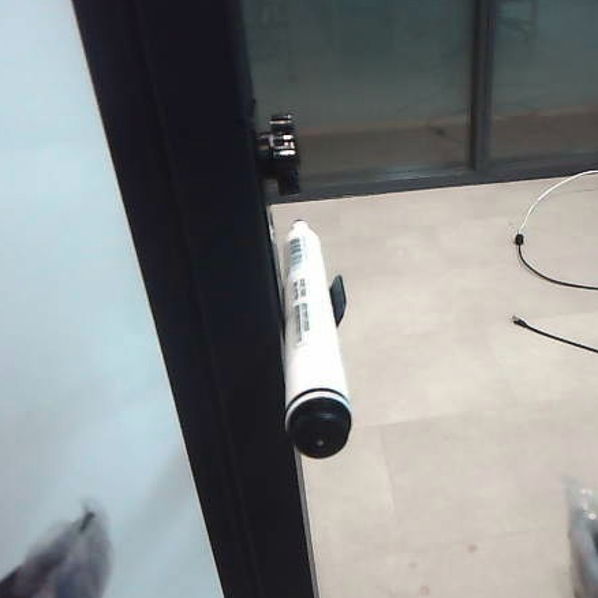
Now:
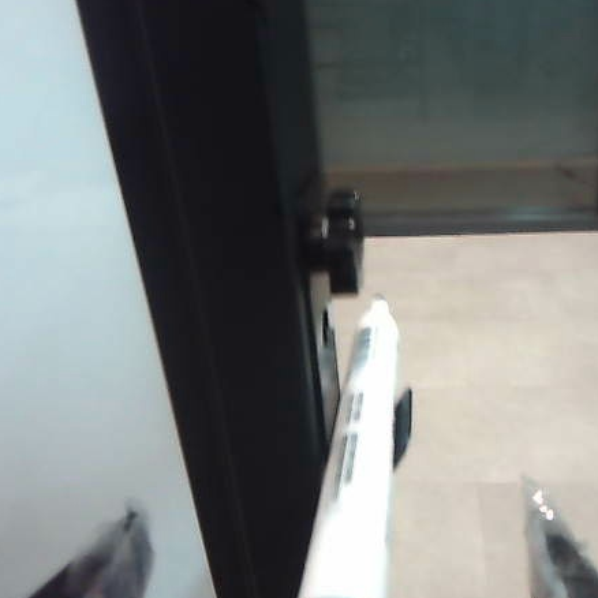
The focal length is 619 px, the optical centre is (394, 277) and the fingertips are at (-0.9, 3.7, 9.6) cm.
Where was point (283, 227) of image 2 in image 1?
[245, 135]
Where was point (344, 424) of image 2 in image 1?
[293, 300]
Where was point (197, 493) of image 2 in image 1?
[174, 377]
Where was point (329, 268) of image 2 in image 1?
[277, 175]
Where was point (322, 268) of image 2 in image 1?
[272, 175]
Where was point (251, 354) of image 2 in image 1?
[223, 241]
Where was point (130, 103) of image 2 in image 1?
[116, 42]
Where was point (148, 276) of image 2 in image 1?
[126, 187]
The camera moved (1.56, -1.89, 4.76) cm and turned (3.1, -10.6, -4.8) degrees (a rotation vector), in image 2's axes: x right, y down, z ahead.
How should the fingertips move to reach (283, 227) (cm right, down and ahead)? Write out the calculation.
Match in image 1: (245, 135)
Lens distortion: small
With the camera's turn undone = (245, 135) rotated by (-3.1, 10.6, 4.8) degrees = (374, 166)
Parallax in x = 374 − 283 = 91 px
Pixels from centre = 374 − 394 = -20 px
Depth = (focal length × move right − pixels from centre × move ahead) ÷ parallax = (619 × 1.56 − (-20) × 4.76) ÷ 91 = (965.64 − (-95.2)) ÷ 91 = 1060.84 ÷ 91 = 11.7 cm
Right of the camera = (x − centre x) × depth ÷ focal length = (283 − 394) × 11.7 ÷ 619 = -2.1 cm
Down from the camera = (y − centre y) × depth ÷ focal length = (227 − 277) × 11.7 ÷ 619 = -0.9 cm
Offset = (right, down, depth) − fingertips = (-2.1, -0.9, 11.7) − (-0.9, 3.7, 9.6) = (-1.2, -4.6, 2.1) cm
Between the fingers? no
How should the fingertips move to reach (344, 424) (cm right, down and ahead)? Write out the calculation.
Match in image 1: (293, 300)
Lens distortion: small
With the camera's turn undone = (293, 300) rotated by (-3.1, 10.6, 4.8) degrees = (405, 329)
Parallax in y = 329 − 424 = -95 px
Pixels from centre = 329 − 277 = 52 px
Depth = (focal length × move down − pixels from centre × move ahead) ÷ parallax = (619 × (-1.89) − 52 × 4.76) ÷ (-95) = (-1169.91 − 247.52) ÷ (-95) = -1417.43 ÷ (-95) = 14.9 cm
Right of the camera = (x − centre x) × depth ÷ focal length = (344 − 394) × 14.9 ÷ 619 = -1.2 cm
Down from the camera = (y − centre y) × depth ÷ focal length = (424 − 277) × 14.9 ÷ 619 = 3.5 cm
Offset = (right, down, depth) − fingertips = (-1.2, 3.5, 14.9) − (-0.9, 3.7, 9.6) = (-0.3, -0.2, 5.3) cm
Between the fingers? no
